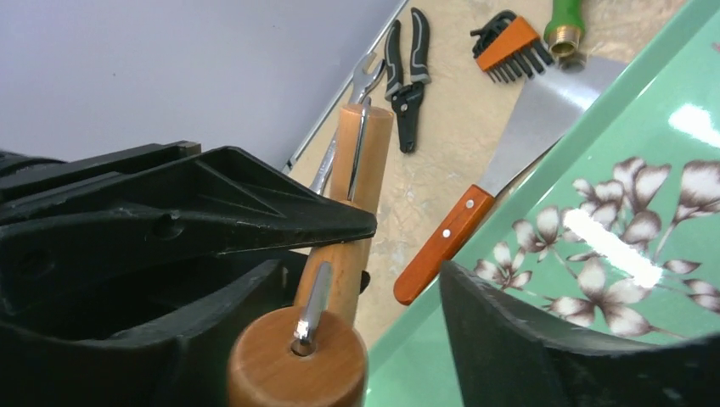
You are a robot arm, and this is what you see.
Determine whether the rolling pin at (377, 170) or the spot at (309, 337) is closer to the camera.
The spot at (309, 337).
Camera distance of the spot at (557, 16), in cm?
27.2 centimetres.
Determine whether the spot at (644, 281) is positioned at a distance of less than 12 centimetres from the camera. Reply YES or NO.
NO.
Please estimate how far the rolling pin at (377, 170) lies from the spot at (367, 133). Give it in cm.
1.7 centimetres.
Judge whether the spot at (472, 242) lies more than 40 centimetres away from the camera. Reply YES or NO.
NO.
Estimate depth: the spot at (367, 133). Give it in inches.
6.5 inches.
